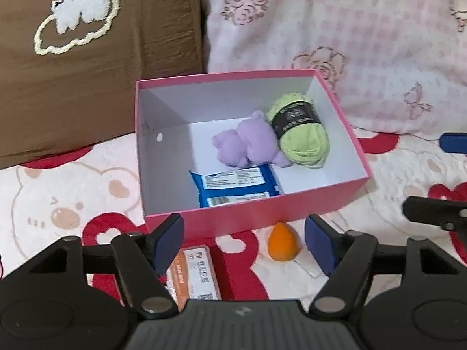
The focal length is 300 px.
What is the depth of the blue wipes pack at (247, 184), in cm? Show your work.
Actual size ≈ 11.8 cm
Edges: (197, 190), (276, 181)
Apparent size = √((276 - 197)² + (190 - 181)²) = 80 px
Distance from the camera = focal length · actual size / apparent size = 300 · 11.8 / 80 = 44.2 cm
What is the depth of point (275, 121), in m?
0.462
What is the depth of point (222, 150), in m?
0.436
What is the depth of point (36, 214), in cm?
36.4
